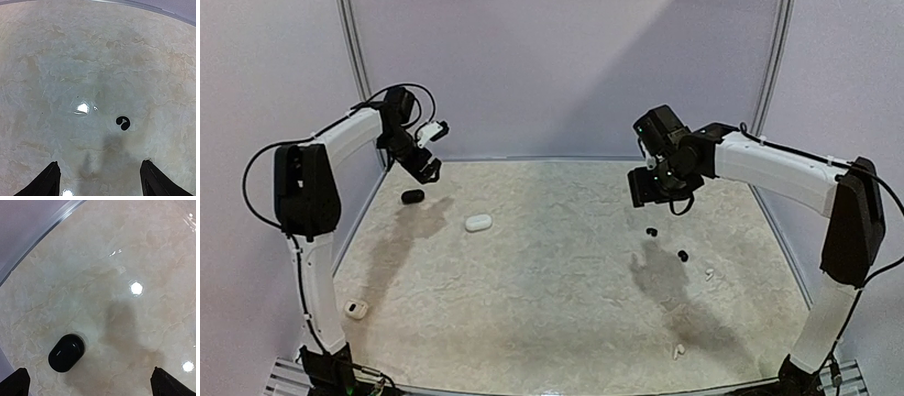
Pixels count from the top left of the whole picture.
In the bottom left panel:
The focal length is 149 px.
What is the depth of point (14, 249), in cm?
25.3
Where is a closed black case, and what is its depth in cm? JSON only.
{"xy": [66, 352], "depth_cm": 20.0}
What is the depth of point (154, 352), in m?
0.187
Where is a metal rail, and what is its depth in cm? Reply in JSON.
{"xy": [16, 259], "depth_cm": 25.3}
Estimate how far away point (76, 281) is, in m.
0.217
